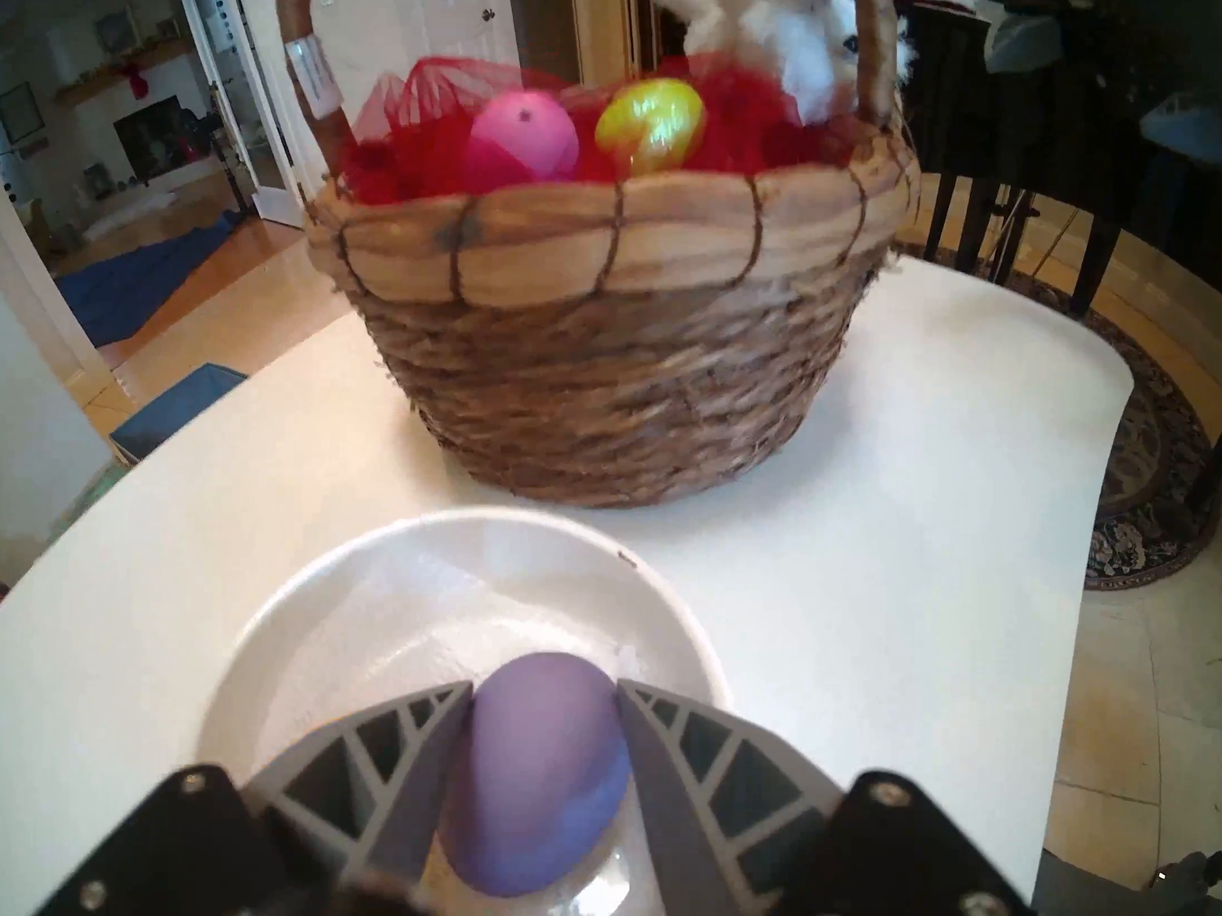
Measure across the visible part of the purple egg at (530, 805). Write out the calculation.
True size ≈ 5.7 cm
Endpoints: (507, 898), (570, 654)
Size in the image = √((570 − 507)² + (898 − 654)²) = 252 px
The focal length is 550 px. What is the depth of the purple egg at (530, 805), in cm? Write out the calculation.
Depth = focal length × true size / size in the image = 550 × 5.7 / 252 = 12.4 cm
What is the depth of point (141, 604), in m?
0.233
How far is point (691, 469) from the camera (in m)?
0.210
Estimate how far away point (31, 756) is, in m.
0.186
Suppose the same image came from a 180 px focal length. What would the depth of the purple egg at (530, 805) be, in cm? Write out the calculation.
Depth = focal length × true size / size in the image = 180 × 5.7 / 252 = 4.1 cm
